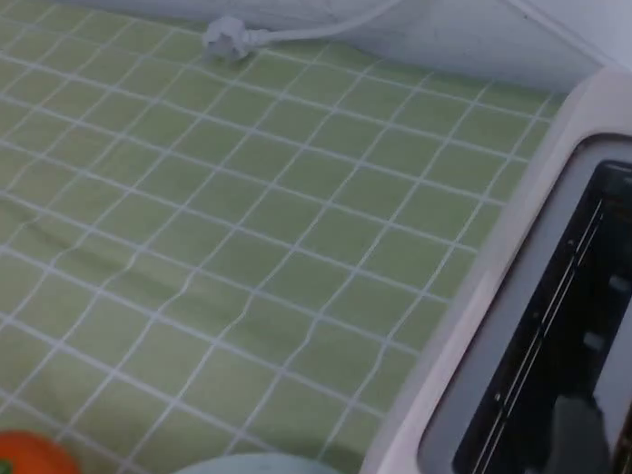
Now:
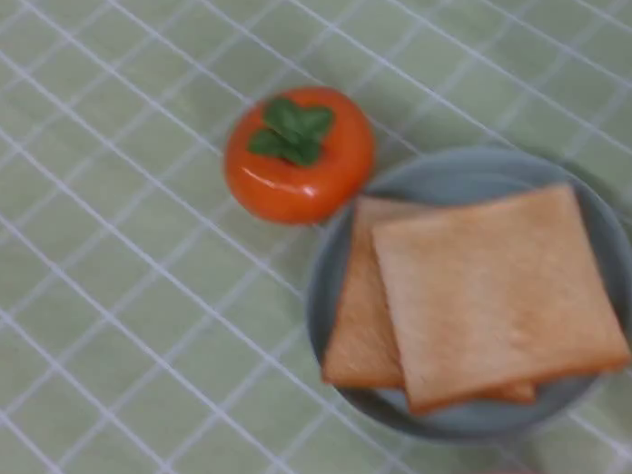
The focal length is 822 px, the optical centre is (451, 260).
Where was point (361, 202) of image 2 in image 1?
out of view
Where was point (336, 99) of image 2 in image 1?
[22, 444]
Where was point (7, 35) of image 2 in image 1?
out of view
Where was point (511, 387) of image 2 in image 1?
out of view
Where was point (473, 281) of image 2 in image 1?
out of view
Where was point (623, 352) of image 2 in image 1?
out of view
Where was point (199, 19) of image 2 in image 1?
out of view
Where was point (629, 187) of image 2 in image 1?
hidden
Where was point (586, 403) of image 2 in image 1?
out of view
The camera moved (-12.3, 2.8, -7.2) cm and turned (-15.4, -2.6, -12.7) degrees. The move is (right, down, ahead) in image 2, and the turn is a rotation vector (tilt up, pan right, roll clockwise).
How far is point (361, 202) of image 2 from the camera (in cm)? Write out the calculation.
Same point in image 1: out of view, so can't triangulate
Estimated depth ~ 47.6 cm
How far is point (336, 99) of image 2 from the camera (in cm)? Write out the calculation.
Same point in image 1: (22, 444)
Lens distortion: small
With the camera's turn undone = (22, 444) rotated by (15.4, 2.6, 12.7) degrees = (67, 129)
Parallax in x = 67 - 336 = -269 px
Pixels from centre = 67 - 451 = -384 px
Depth = (focal length * move right - pixels from centre * move ahead) / parallax = (822 * (-12.3) - (-384) * (-7.2)) / (-269) = (-10110.6 - 2764.8) / (-269) = -12875.4 / (-269) = 47.9 cm
